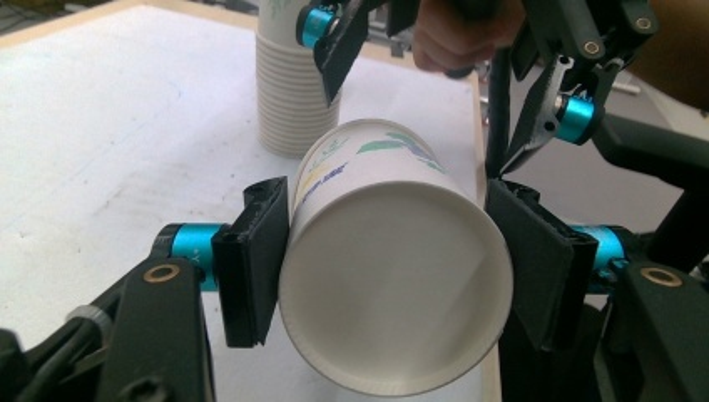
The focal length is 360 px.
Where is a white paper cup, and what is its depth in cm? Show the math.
Pixel: (395, 297)
Edge pixels: (290, 245), (510, 276)
Size in the image = √((510 − 290)² + (276 − 245)²) = 222 px
True size ≈ 4.8 cm
Distance = focal length × true size ÷ size in the image = 360 × 4.8 ÷ 222 = 7.8 cm
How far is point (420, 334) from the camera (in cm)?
8.4
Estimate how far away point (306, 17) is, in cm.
14.3
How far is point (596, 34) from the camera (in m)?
0.131
